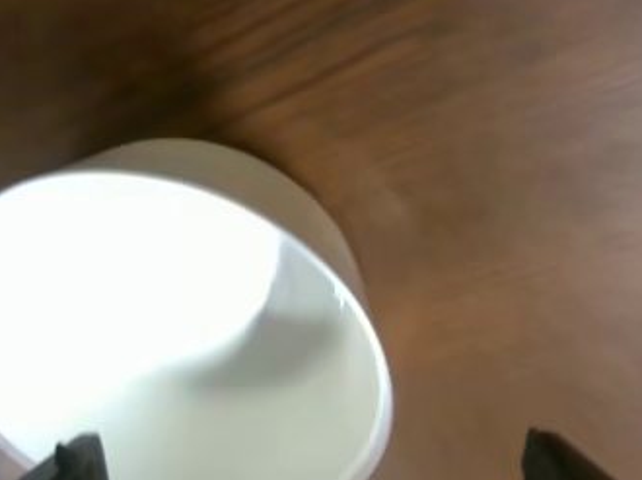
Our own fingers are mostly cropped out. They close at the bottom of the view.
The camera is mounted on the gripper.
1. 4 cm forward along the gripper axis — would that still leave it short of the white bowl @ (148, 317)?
yes
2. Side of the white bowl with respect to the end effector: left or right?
left
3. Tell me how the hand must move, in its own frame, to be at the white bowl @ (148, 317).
left by 5.0 cm / down by 3.7 cm / forward by 10.2 cm
